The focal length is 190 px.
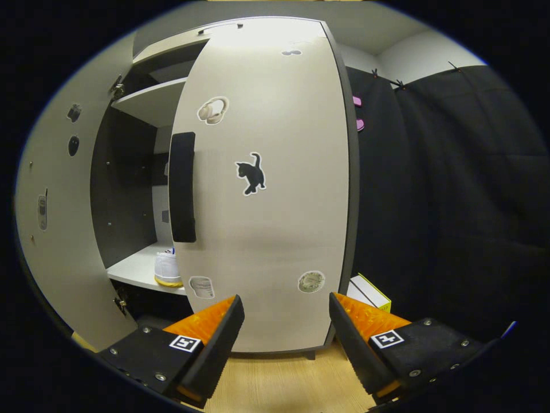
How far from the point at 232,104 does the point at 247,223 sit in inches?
7.61

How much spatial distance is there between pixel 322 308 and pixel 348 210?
0.204 m

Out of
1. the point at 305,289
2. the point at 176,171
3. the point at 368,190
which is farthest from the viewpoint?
the point at 368,190

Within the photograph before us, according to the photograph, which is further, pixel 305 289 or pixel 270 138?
pixel 305 289

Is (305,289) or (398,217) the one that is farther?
(398,217)

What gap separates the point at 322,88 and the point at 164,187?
58.3 cm

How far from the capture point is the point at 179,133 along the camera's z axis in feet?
0.595

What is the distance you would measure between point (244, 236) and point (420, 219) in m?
0.920

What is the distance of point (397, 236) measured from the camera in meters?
0.776

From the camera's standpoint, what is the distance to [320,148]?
9.28 inches

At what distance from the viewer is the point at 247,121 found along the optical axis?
22.2 cm

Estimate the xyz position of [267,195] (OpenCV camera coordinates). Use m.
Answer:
(-0.009, -0.017, 0.238)

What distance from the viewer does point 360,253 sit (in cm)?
75.2

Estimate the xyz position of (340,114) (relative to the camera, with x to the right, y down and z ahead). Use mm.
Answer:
(96, -159, 231)

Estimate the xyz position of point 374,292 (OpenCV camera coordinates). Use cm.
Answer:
(24.4, 23.8, 35.2)

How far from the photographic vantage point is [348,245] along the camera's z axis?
0.841 ft

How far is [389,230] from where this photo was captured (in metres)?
0.761

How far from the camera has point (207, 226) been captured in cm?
23.5

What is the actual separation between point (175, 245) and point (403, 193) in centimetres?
96.4

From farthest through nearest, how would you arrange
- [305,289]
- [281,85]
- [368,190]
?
[368,190] → [305,289] → [281,85]

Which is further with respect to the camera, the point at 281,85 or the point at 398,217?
the point at 398,217

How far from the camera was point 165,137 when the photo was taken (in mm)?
523

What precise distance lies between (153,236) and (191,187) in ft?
1.684
